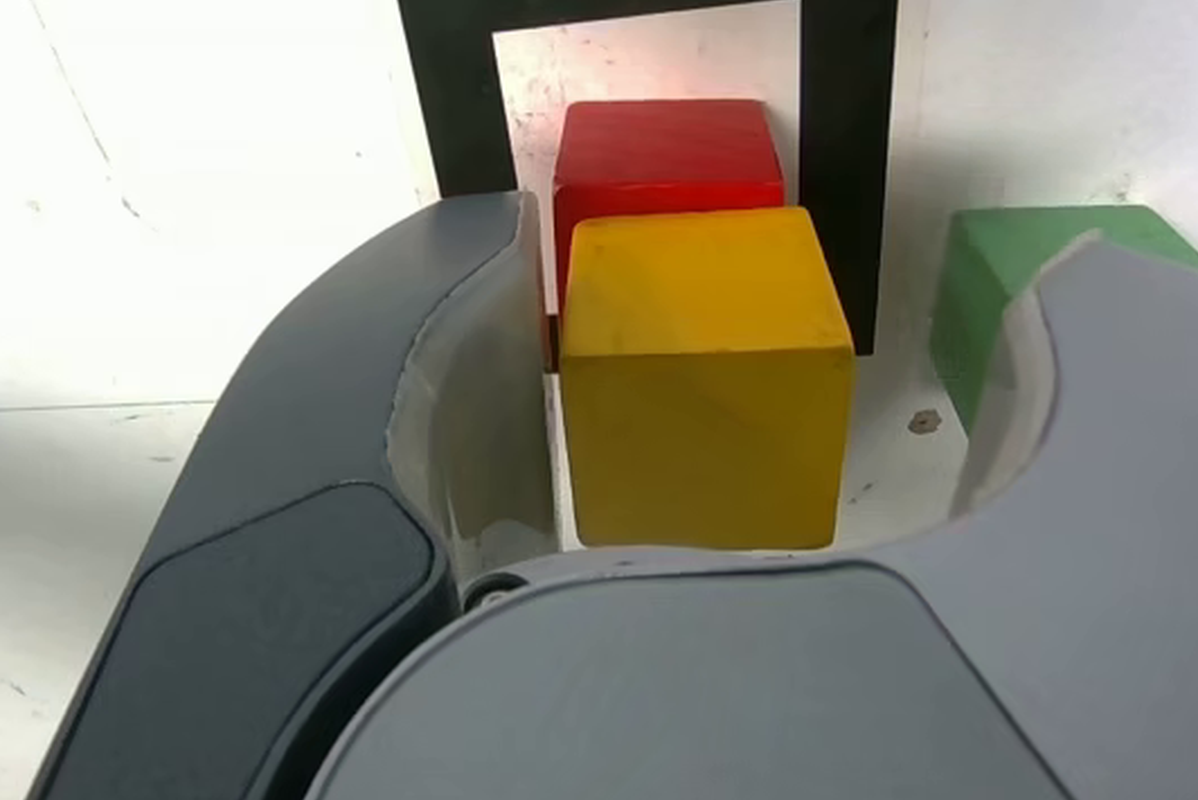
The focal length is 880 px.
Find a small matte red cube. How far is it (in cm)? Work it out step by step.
Location: (633, 156)
Edge pixels: (552, 204), (782, 193)
Apparent size = √((782 − 552)² + (204 − 193)²) = 230 px
Physical size ≈ 4.0 cm
Depth = focal length × physical size ÷ apparent size = 880 × 4.0 ÷ 230 = 15.3 cm
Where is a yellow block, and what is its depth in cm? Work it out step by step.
Location: (708, 361)
Edge pixels: (561, 378), (852, 378)
Apparent size = 852 − 561 = 291 px
Physical size ≈ 3.9 cm
Depth = focal length × physical size ÷ apparent size = 880 × 3.9 ÷ 291 = 11.8 cm
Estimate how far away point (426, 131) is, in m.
0.194
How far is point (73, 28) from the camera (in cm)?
19.0
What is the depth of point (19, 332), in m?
0.238
